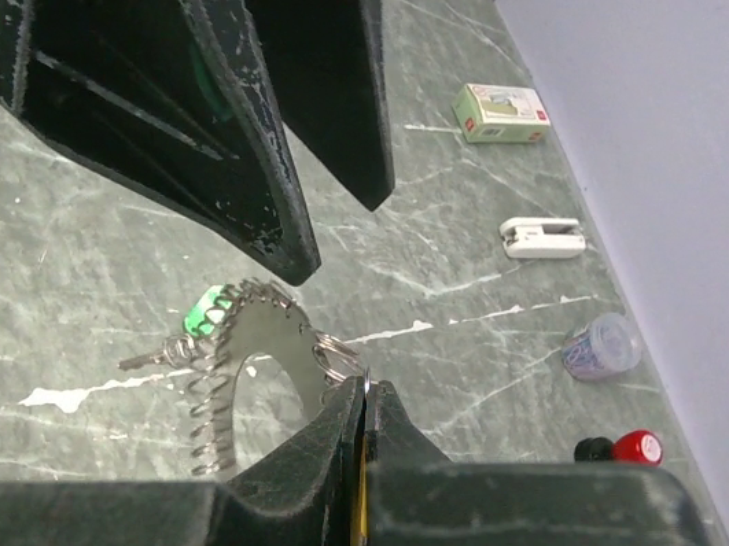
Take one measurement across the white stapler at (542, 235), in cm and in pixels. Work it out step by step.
Physical size ≈ 4.3 cm
Opposite edges: (542, 217), (542, 257)
Size in the image = 257 − 217 = 40 px
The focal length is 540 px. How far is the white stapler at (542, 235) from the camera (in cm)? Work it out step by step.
Distance = focal length × physical size / size in the image = 540 × 4.3 / 40 = 58.0 cm
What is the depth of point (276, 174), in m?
0.13
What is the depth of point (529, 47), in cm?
73.8
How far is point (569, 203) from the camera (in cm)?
66.4
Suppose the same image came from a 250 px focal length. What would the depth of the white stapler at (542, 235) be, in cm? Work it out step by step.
Distance = focal length × physical size / size in the image = 250 × 4.3 / 40 = 26.9 cm
